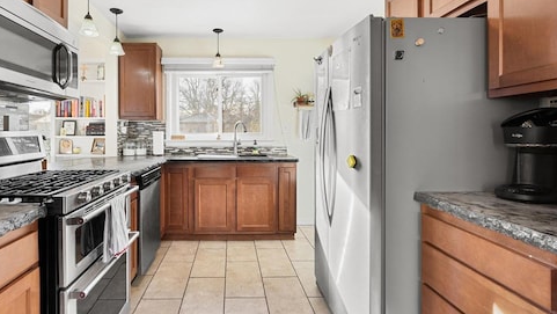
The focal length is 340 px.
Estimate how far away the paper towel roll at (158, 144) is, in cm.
415.2
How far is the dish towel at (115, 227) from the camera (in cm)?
176.0
